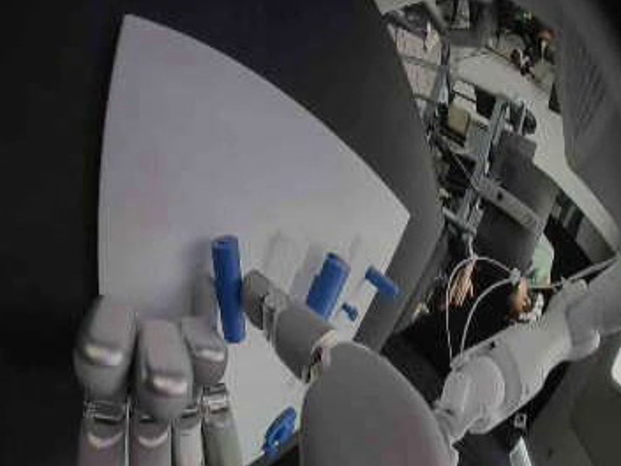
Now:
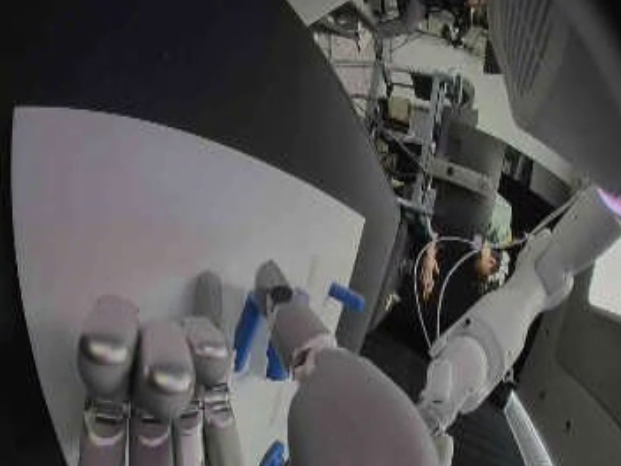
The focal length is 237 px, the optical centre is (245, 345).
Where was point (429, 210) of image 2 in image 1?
[473, 229]
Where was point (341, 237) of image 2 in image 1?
[385, 225]
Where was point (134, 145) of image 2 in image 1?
[223, 83]
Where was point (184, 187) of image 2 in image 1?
[259, 134]
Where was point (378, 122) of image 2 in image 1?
[435, 127]
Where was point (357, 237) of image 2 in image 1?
[400, 230]
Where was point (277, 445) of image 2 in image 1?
[289, 411]
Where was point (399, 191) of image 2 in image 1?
[446, 202]
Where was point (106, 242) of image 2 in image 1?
[184, 162]
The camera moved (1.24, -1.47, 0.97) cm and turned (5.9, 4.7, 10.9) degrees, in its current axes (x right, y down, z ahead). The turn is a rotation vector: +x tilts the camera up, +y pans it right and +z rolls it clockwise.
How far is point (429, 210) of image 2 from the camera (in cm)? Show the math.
Same point in image 1: (473, 229)
Lens distortion: too large to triangulate
Depth ≈ 90.1 cm
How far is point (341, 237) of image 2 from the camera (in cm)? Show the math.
Same point in image 1: (385, 225)
Lens distortion: too large to triangulate
Depth ≈ 26.5 cm
